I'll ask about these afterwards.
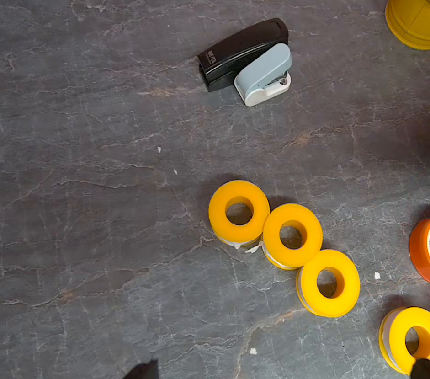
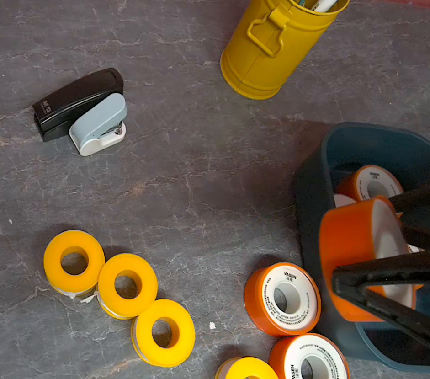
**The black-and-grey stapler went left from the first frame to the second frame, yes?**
Yes

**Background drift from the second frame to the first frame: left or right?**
Right

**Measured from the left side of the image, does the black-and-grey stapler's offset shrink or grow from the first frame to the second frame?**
Shrink

